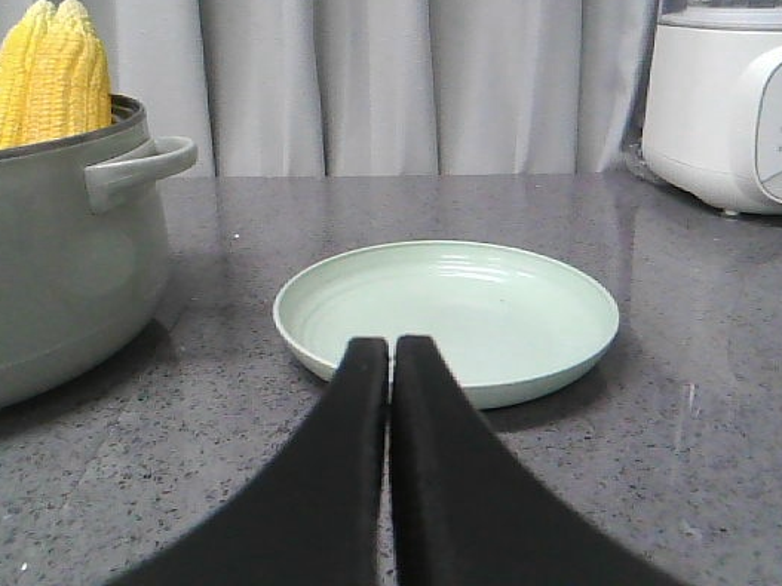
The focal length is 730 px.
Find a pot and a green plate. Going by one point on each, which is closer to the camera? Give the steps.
Pot: at (45, 245), depth ≈ 34.6 cm
Green plate: at (520, 322), depth ≈ 44.8 cm
Comparison: 34.6 < 44.8
Closer to the camera: pot
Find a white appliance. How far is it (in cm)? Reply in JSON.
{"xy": [757, 95], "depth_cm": 60.0}
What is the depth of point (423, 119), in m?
0.811
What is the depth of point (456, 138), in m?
0.830
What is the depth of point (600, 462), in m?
0.331
